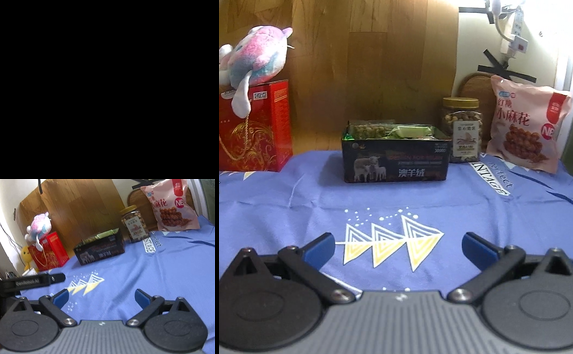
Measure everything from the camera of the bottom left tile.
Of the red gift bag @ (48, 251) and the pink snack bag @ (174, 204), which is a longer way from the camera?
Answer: Of the red gift bag @ (48, 251) and the pink snack bag @ (174, 204), the one sitting further away is the red gift bag.
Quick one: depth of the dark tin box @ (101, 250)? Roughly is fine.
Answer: The depth of the dark tin box @ (101, 250) is 0.42 meters.
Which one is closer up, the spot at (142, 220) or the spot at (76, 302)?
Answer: Between the spot at (76, 302) and the spot at (142, 220), the nearer to the camera turns out to be the spot at (76, 302).
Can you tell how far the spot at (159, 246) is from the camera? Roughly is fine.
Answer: The spot at (159, 246) is at a depth of 0.32 meters.
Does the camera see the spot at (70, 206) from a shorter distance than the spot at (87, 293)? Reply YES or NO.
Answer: NO.
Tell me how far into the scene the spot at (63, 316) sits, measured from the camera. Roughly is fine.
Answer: Along the camera's viewing axis, the spot at (63, 316) is 0.06 meters out.
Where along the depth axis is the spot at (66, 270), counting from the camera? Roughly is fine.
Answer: The spot at (66, 270) has a depth from the camera of 0.48 meters.
